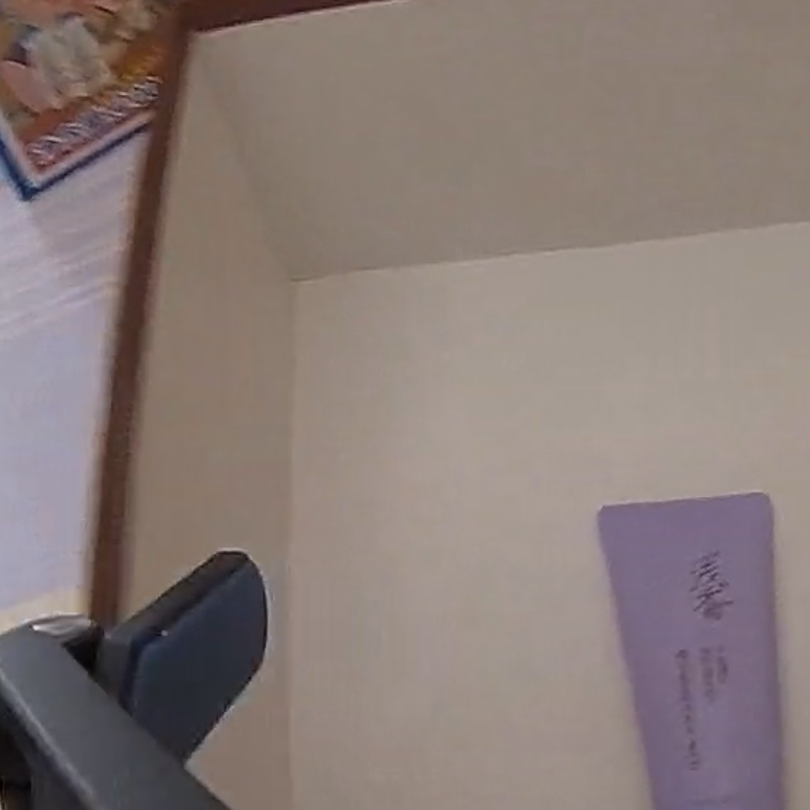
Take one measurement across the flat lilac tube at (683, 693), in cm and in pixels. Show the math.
True span ≈ 3.6 cm
Edges: (631, 696), (779, 689)
Apparent span = sqrt((779 - 631)^2 + (696 - 689)^2) = 148 px
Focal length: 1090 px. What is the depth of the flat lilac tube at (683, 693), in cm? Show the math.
Distance = focal length * true span / apparent span = 1090 * 3.6 / 148 = 26.5 cm
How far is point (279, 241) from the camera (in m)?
0.317
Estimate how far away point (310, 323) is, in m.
0.328
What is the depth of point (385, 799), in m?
0.248
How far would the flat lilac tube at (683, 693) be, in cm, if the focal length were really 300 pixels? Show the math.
Distance = focal length * true span / apparent span = 300 * 3.6 / 148 = 7.3 cm
